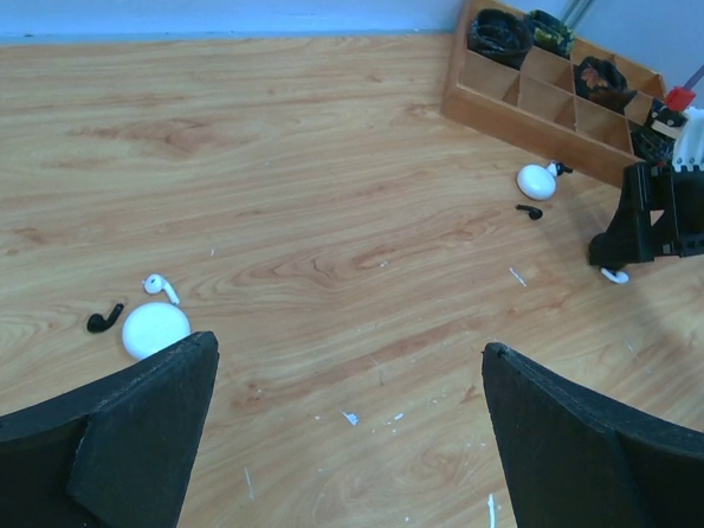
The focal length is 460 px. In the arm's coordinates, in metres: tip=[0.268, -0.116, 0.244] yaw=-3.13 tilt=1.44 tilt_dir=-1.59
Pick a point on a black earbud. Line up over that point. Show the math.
Black earbud: at (101, 321)
Where the gripper would land: (268, 475)
Offset right in the picture: about -0.142 m
Offset up in the picture: about 0.099 m
Picture right, in the arm's axes = (cos(yaw), sin(yaw)) = (cos(-3.13), sin(-3.13)) = (-1.000, -0.012)
Picture up, in the arm's axes = (-sin(yaw), cos(yaw)) = (0.012, -1.000)
Move = offset right * picture right + offset up * picture up = -0.142 * (-1.000, -0.012) + 0.099 * (0.012, -1.000) = (0.143, -0.097) m
Goal = tip + move = (0.268, -0.116) + (0.143, -0.097) = (0.411, -0.213) m
Length of the move = sqrt(0.143^2 + (-0.097)^2) = 0.173 m
Lined up to begin with (within 0.02 m)? 0.173 >= 0.02, so no
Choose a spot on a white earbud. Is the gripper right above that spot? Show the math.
White earbud: at (161, 285)
Where the gripper would land: (268, 475)
Offset right in the picture: about -0.106 m
Offset up in the picture: about 0.137 m
Picture right, in the arm's axes = (cos(yaw), sin(yaw)) = (cos(-3.13), sin(-3.13)) = (-1.000, -0.012)
Picture up, in the arm's axes = (-sin(yaw), cos(yaw)) = (0.012, -1.000)
Move = offset right * picture right + offset up * picture up = -0.106 * (-1.000, -0.012) + 0.137 * (0.012, -1.000) = (0.108, -0.136) m
Goal = tip + move = (0.268, -0.116) + (0.108, -0.136) = (0.376, -0.252) m
Length of the move = sqrt(0.108^2 + (-0.136)^2) = 0.174 m
Lined up (within 0.02 m)? 0.174 >= 0.02, so no
